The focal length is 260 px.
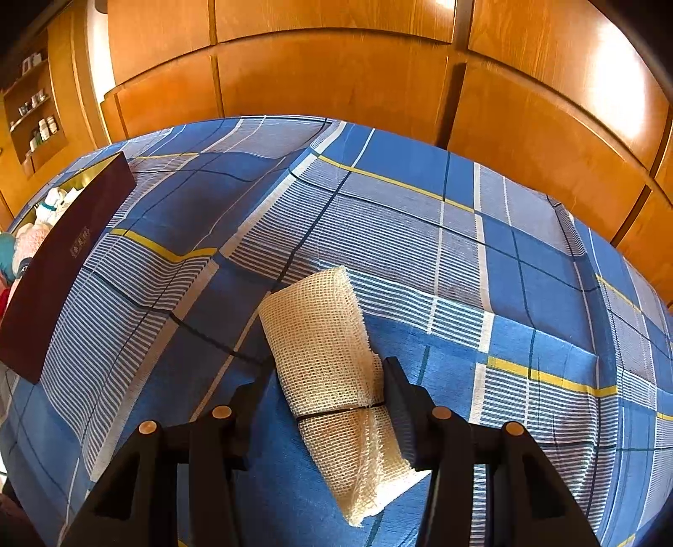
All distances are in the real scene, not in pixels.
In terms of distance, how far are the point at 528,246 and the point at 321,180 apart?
0.210 m

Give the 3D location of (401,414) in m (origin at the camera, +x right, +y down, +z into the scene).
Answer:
(0.025, 0.043, 0.083)

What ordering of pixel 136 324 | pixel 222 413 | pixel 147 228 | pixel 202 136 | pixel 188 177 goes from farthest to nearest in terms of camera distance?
pixel 202 136
pixel 188 177
pixel 147 228
pixel 136 324
pixel 222 413

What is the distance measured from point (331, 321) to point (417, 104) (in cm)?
33.5

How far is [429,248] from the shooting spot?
180 millimetres

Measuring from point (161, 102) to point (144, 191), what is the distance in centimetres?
36.2

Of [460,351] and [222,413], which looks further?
[460,351]

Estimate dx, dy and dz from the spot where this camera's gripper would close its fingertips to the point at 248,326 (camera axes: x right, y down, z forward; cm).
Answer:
(-4.5, -1.9, 0.5)

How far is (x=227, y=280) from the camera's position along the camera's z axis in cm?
14.8

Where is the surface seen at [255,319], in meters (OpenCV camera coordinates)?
(-0.041, 0.014, 0.137)

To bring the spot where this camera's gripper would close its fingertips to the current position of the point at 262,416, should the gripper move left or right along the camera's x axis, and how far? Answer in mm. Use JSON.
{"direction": "left", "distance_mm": 24}

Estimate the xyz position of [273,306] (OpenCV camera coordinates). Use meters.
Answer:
(-0.026, 0.005, 0.116)

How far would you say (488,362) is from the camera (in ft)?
0.426

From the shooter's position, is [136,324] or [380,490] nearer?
[380,490]

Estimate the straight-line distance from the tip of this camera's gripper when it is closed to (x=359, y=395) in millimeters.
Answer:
29

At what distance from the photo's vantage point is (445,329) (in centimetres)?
14.0

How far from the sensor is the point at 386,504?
0.082 m

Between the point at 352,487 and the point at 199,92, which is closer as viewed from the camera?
the point at 352,487

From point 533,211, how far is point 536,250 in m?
0.077

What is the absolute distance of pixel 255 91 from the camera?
12.42 inches

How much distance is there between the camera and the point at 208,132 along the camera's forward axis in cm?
31.5

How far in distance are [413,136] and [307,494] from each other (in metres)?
0.408

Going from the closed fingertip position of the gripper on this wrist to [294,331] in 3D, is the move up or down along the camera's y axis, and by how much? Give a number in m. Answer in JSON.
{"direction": "up", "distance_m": 0.021}

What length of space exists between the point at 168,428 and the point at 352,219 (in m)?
0.178

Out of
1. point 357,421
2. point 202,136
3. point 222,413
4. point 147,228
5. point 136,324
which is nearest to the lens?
point 222,413

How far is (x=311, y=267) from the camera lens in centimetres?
16.0

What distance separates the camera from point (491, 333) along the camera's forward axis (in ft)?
0.453
